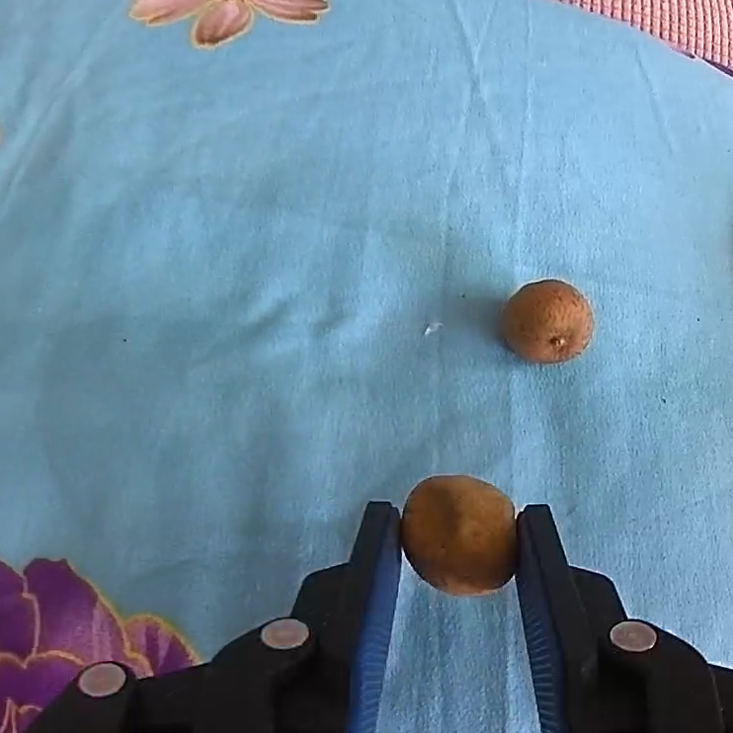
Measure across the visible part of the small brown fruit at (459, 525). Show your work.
Real span ~ 2.4 cm
Edges: (459, 475), (459, 596)
Span in pixels = 596 - 475 = 121 px
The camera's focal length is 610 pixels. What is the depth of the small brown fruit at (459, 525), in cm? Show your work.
Depth = focal length * real span / span in pixels = 610 * 2.4 / 121 = 12.1 cm
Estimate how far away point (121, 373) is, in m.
0.147
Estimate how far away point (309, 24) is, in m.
0.221
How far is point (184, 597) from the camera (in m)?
0.127
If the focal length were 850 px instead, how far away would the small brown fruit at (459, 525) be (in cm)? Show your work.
Depth = focal length * real span / span in pixels = 850 * 2.4 / 121 = 16.9 cm
